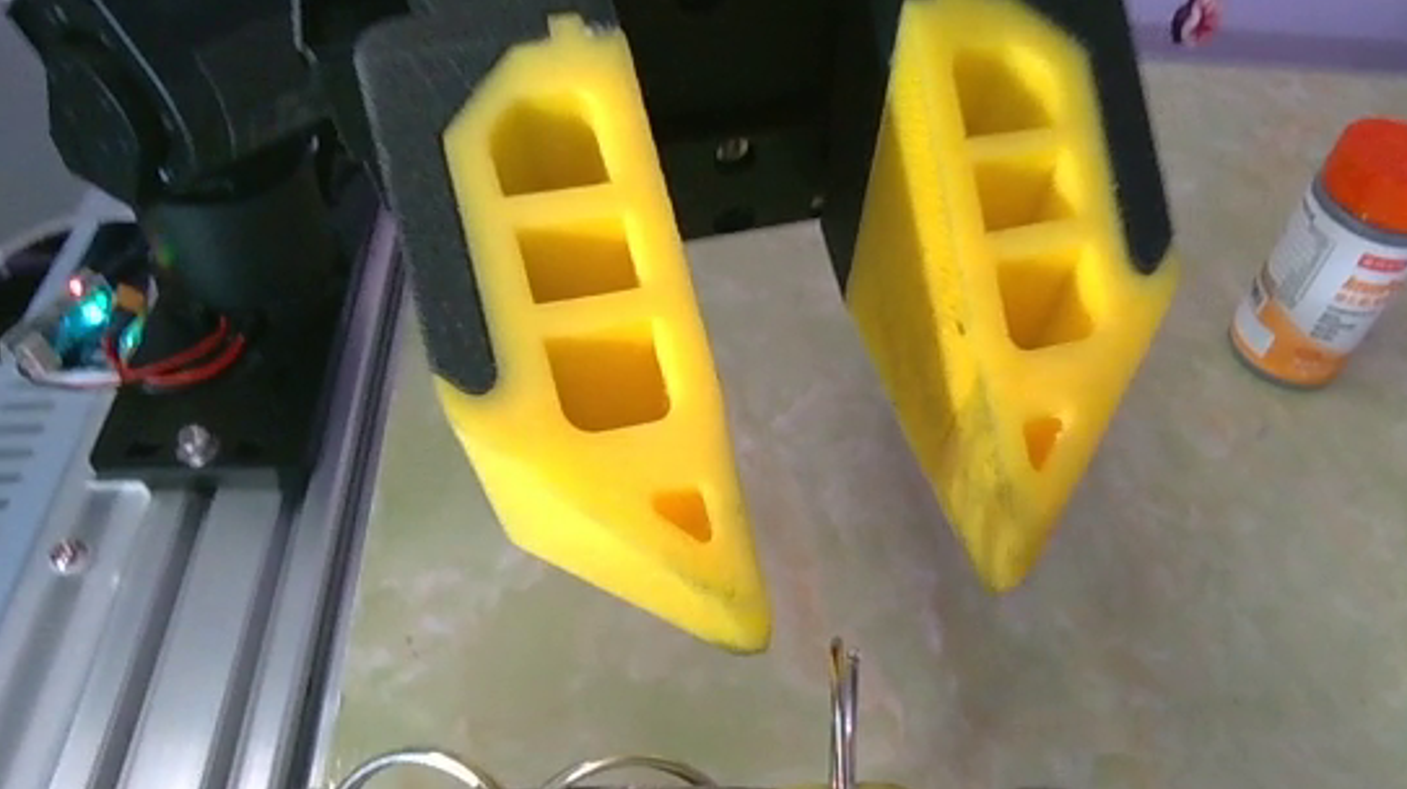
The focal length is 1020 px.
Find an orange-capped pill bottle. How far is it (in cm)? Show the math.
Position in the image: (1392, 182)
Edge pixels: (1293, 217), (1398, 287)
Size in pixels = √((1398 − 1293)² + (287 − 217)²) = 126 px
Real size ≈ 5.0 cm
Depth = focal length × real size ÷ size in pixels = 1020 × 5.0 ÷ 126 = 40.5 cm
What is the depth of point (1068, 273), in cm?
11.3
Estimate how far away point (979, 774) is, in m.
0.318
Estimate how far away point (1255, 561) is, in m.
0.388
